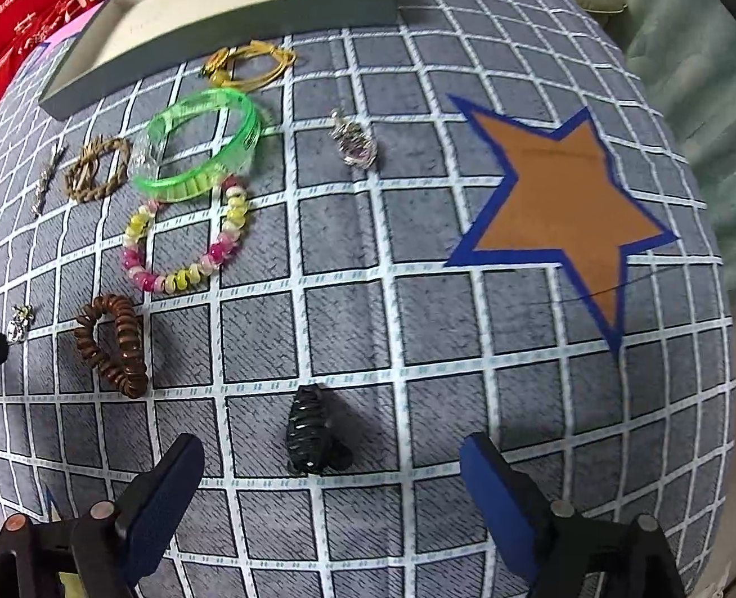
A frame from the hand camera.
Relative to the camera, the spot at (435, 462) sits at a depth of 13.0 cm.
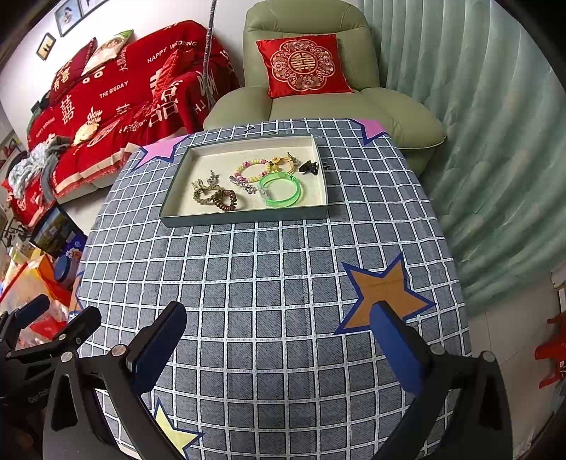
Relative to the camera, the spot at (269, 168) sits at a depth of 40.8 cm.
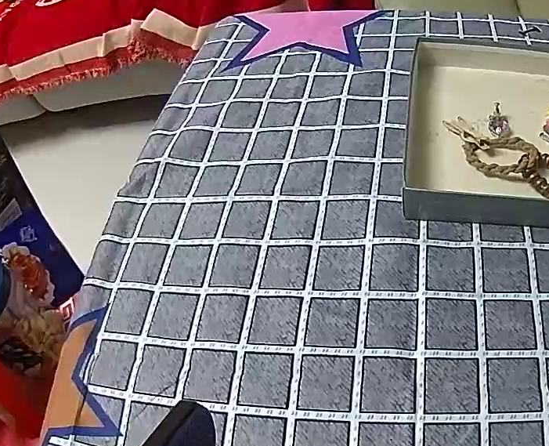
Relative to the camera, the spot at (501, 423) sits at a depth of 24.3 cm.
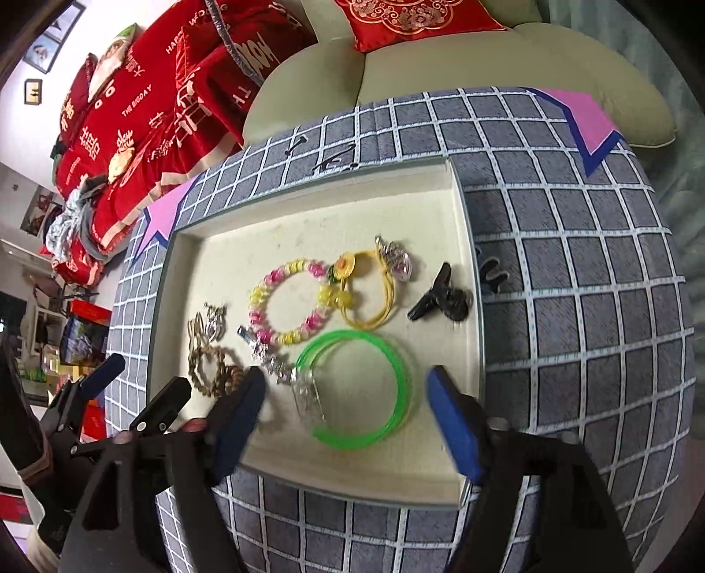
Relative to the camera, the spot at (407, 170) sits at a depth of 16.7 cm.
